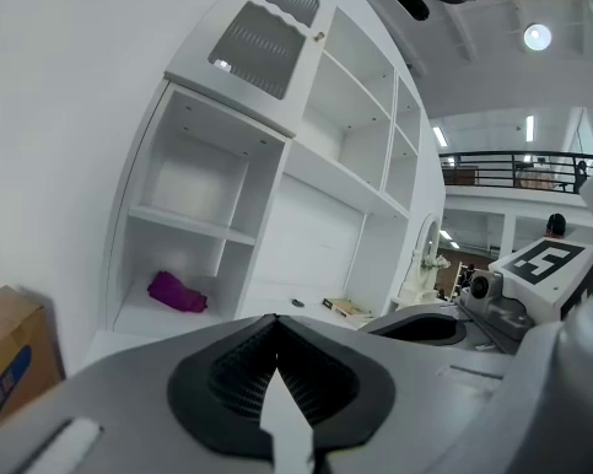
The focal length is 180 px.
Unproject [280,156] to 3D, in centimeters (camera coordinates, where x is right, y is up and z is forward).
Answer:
(-3.3, 17.8, 38.6)

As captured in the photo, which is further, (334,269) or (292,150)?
(334,269)

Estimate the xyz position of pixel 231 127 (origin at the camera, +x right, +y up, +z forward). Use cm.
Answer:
(-14.1, 24.4, 35.4)

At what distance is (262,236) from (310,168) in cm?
28.7

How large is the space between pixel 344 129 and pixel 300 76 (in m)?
0.472

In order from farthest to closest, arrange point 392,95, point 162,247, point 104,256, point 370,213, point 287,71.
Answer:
point 370,213 > point 392,95 > point 162,247 > point 287,71 > point 104,256

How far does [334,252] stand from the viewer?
0.885 meters

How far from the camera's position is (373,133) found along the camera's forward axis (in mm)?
669

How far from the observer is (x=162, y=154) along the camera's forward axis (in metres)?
0.365

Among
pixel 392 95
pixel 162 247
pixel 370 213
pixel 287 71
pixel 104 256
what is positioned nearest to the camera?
pixel 104 256

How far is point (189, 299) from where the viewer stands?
1.429ft

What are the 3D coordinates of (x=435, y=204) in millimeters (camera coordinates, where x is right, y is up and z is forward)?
(1511, 333, 1772)

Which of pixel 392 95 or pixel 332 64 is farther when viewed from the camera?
pixel 392 95

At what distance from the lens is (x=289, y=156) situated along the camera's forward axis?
0.496m

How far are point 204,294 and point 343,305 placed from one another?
62.9cm

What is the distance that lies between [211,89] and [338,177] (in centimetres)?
42.5

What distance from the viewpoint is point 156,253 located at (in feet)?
1.502

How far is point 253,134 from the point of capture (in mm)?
372

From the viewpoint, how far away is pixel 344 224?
0.890m

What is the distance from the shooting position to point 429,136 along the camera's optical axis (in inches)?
58.75

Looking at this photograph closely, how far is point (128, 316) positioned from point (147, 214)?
9.52 inches

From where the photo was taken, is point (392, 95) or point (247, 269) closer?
point (247, 269)

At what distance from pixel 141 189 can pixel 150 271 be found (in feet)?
0.949
